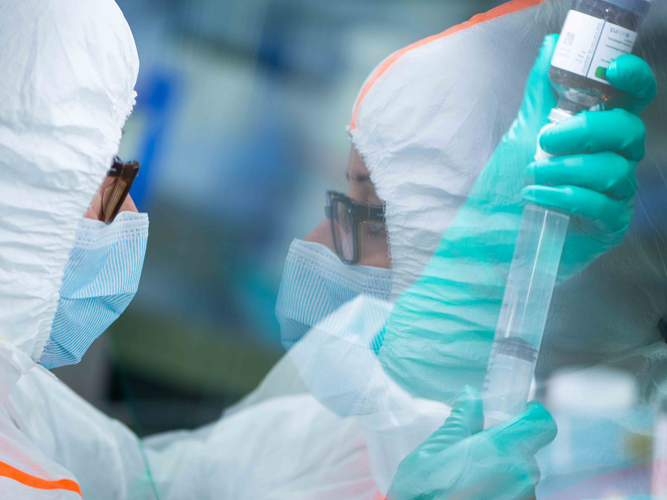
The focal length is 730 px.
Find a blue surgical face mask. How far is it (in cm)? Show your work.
Location: (96, 284)
Edges: (54, 367), (133, 212)
Size in pixels = sqrt((133 - 54)**2 + (367 - 212)**2) = 174 px
True size ~ 12.2 cm
Distance from the camera = focal length * true size / size in pixels = 730 * 12.2 / 174 = 51.2 cm
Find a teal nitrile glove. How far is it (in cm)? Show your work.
Location: (492, 221)
Edges: (399, 380), (643, 63)
Size in pixels = sqrt((643 - 399)**2 + (380 - 63)**2) = 400 px
True size ~ 22.0 cm
Distance from the camera = focal length * true size / size in pixels = 730 * 22.0 / 400 = 40.1 cm
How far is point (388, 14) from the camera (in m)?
0.442
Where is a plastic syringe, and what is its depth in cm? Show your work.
Location: (523, 312)
Edges: (494, 424), (546, 207)
Size in pixels = sqrt((546 - 494)**2 + (424 - 207)**2) = 223 px
True size ~ 12.0 cm
Distance from the camera = focal length * true size / size in pixels = 730 * 12.0 / 223 = 39.3 cm
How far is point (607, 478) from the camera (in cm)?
36.7
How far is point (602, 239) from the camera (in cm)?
38.4
